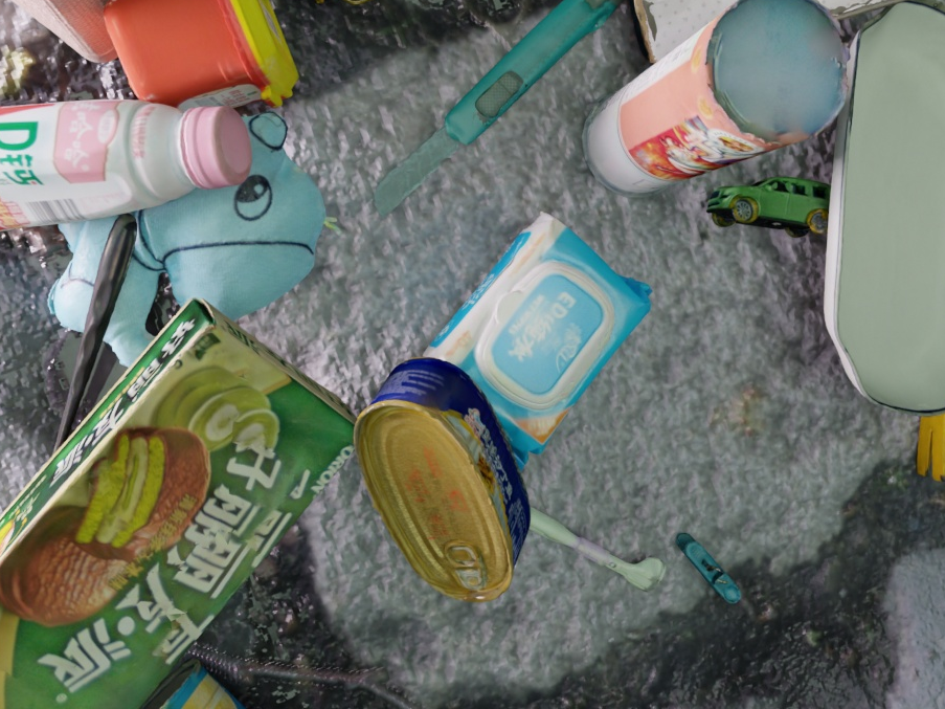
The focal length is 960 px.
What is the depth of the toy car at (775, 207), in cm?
62.3
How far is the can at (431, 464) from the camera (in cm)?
55.6
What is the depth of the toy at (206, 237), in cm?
55.2
